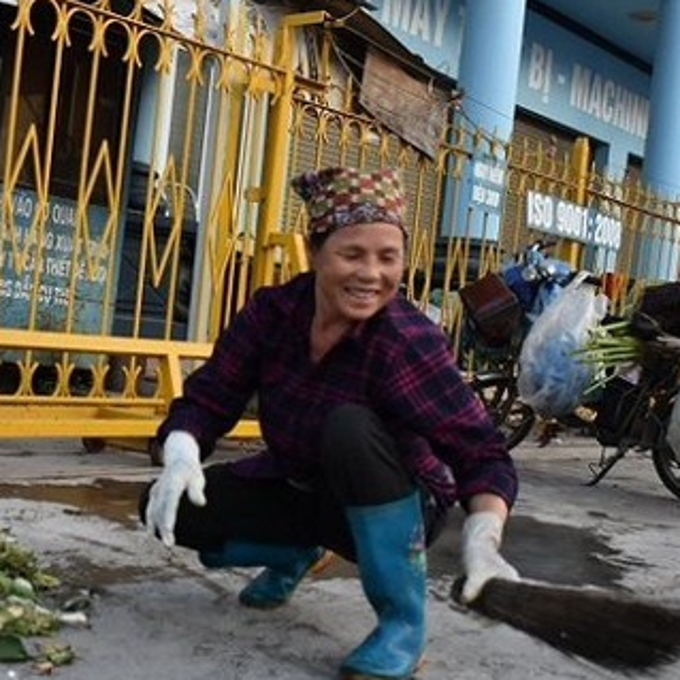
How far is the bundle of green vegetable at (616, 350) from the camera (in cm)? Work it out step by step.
Edges: (582, 349), (644, 349)
Actual size ~ 30.3 cm
Apparent size = 644 - 582 = 62 px
Focal length ~ 1200 px
Distance = focal length * actual size / apparent size = 1200 * 30.3 / 62 = 586.5 cm
